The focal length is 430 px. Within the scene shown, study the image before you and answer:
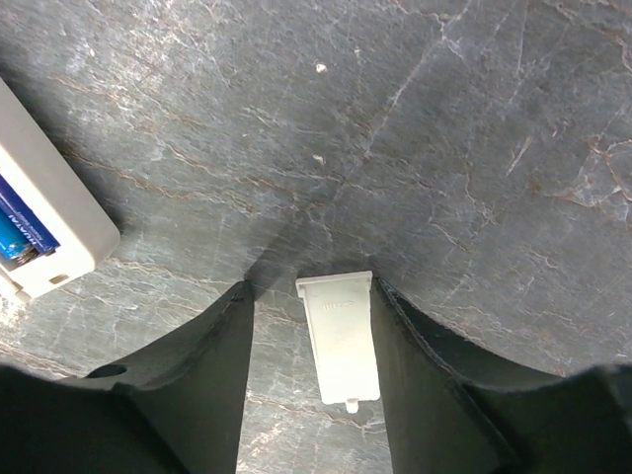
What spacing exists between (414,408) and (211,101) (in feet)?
0.32

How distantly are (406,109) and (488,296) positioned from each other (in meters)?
0.07

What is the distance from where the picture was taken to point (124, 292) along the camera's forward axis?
0.15 meters

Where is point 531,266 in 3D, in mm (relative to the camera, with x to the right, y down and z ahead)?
(75, 10, 147)

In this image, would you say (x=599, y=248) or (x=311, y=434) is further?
(x=311, y=434)

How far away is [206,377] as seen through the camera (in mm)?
83

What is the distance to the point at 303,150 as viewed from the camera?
0.426ft

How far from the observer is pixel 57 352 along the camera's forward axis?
168mm

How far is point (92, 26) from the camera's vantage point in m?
0.12

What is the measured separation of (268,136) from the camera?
0.421 ft

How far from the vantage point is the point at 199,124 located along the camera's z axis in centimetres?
12.7

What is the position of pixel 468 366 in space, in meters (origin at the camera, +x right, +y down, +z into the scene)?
(0.026, 0.022, 0.073)

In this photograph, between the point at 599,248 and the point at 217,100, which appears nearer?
the point at 217,100

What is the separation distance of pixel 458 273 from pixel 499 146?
0.04 meters

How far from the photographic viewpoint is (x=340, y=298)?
153mm

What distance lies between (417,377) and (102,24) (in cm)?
11.9

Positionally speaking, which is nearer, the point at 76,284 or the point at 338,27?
the point at 338,27

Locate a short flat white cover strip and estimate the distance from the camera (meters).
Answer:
(341,336), 0.160 meters
